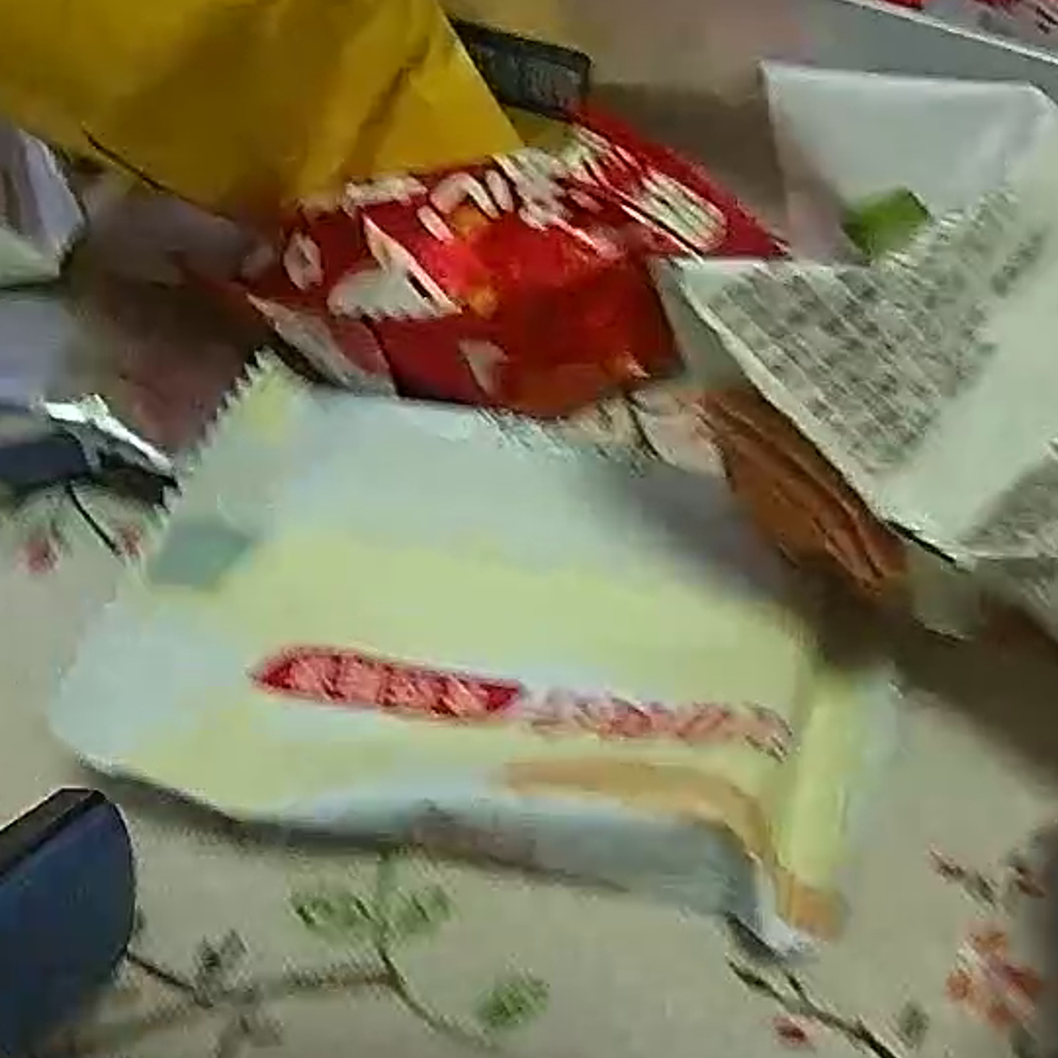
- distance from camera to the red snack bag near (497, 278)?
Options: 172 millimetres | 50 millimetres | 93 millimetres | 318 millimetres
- 172 millimetres
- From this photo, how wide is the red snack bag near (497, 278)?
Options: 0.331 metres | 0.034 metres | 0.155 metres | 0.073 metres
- 0.034 metres
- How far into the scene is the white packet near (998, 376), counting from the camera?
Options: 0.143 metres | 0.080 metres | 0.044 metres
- 0.143 metres
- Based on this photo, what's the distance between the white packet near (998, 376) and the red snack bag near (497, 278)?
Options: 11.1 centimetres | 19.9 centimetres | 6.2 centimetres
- 6.2 centimetres
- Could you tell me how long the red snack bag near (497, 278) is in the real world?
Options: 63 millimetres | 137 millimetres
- 63 millimetres
